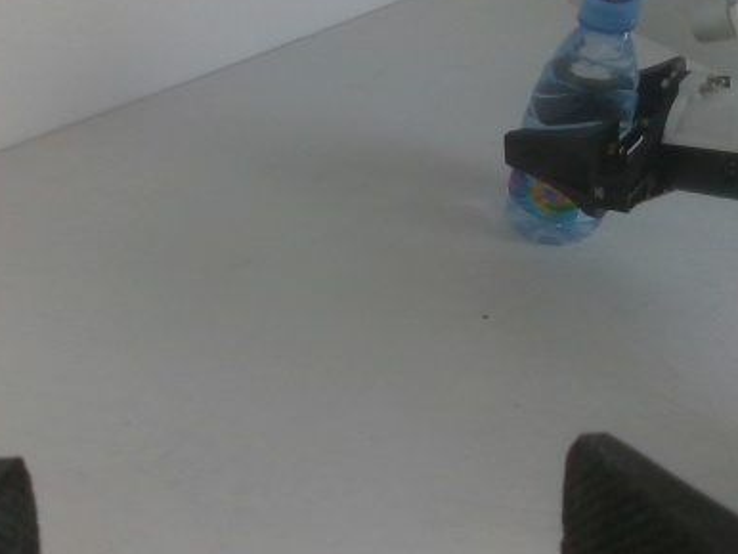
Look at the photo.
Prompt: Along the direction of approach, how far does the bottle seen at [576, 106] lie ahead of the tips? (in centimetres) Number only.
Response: 40.7

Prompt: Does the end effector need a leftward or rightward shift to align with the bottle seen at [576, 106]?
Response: right

